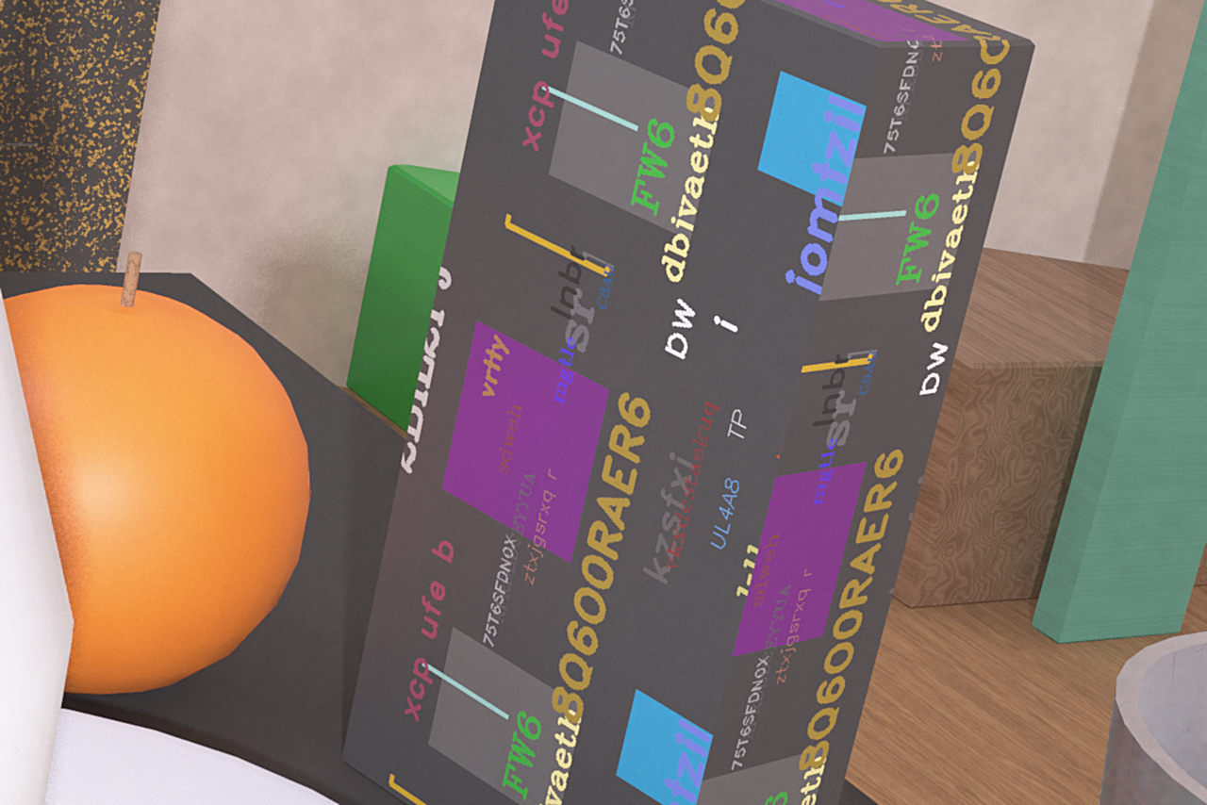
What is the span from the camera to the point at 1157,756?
0.40m

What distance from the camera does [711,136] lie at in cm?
50.3

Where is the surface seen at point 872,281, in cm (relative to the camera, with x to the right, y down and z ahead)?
(4.4, -2.0, 49.9)

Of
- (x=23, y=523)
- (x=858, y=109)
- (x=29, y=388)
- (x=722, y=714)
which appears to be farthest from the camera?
(x=29, y=388)

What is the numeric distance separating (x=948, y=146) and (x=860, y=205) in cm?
2.1

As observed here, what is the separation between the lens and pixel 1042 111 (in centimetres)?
305.2

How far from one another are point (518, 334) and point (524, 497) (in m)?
0.03

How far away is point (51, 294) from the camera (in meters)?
0.57

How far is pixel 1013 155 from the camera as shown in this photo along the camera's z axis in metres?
3.06

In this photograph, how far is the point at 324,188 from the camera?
9.661ft

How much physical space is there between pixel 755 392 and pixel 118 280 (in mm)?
359

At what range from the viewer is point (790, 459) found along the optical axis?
1.644 feet

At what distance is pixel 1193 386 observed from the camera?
273.3cm

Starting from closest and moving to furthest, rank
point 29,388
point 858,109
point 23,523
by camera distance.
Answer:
point 23,523
point 858,109
point 29,388

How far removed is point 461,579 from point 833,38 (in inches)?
5.08

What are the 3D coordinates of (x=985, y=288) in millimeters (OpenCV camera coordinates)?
(365, -108, 2943)

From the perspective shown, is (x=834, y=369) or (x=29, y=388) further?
(x=29, y=388)

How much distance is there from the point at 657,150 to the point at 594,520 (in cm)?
6.6

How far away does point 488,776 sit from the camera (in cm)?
55.4

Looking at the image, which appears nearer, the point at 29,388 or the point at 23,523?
the point at 23,523

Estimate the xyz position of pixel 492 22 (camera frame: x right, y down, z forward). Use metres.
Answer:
(-0.019, -0.066, 0.535)

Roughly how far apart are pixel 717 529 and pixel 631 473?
0.82 inches
